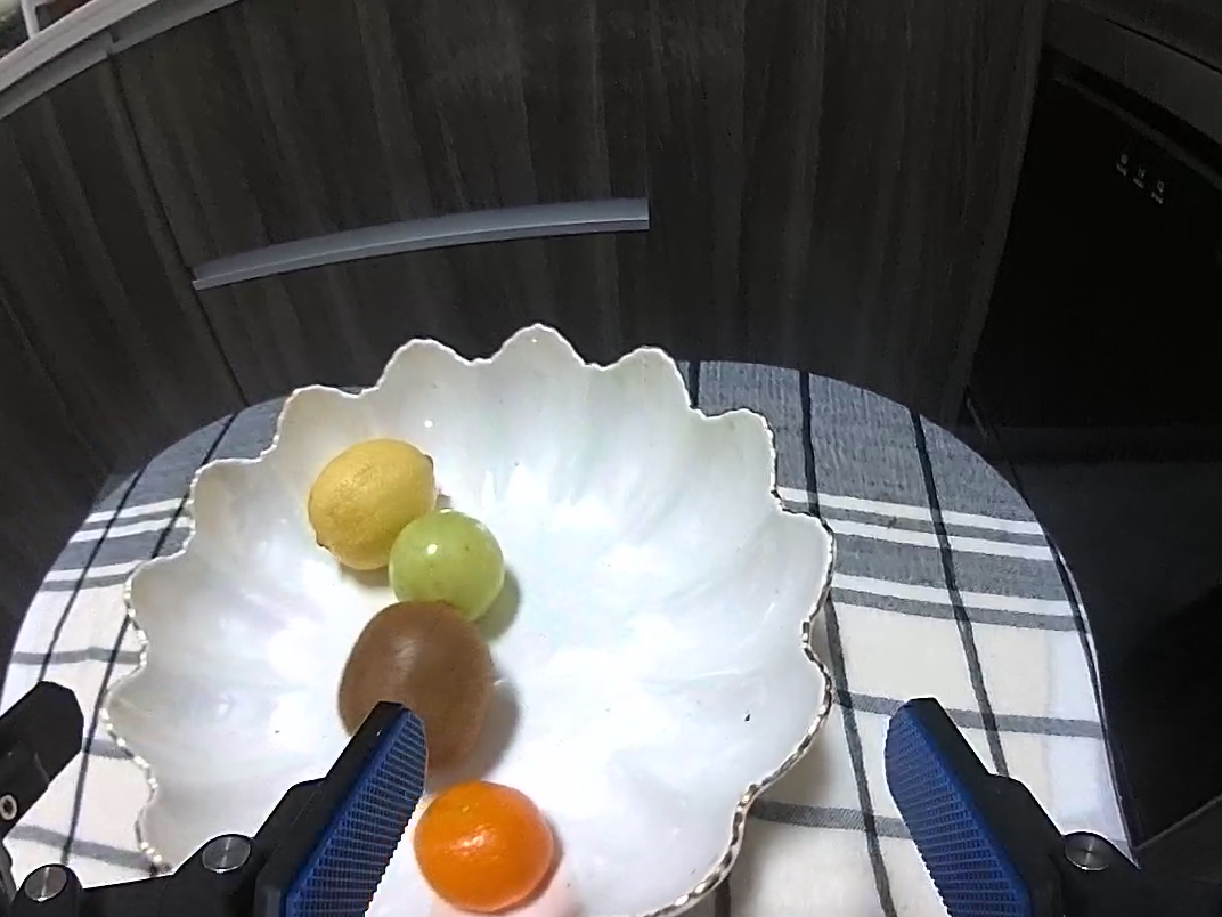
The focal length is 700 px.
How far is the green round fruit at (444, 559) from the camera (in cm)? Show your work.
True size ~ 4.8 cm
Opposite edges: (392, 545), (503, 576)
Size in pixels = sqrt((503 - 392)**2 + (576 - 545)**2) = 115 px
Distance from the camera = focal length * true size / size in pixels = 700 * 4.8 / 115 = 29.2 cm
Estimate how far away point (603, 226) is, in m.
0.716
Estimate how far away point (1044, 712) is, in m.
0.258
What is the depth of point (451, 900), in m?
0.196
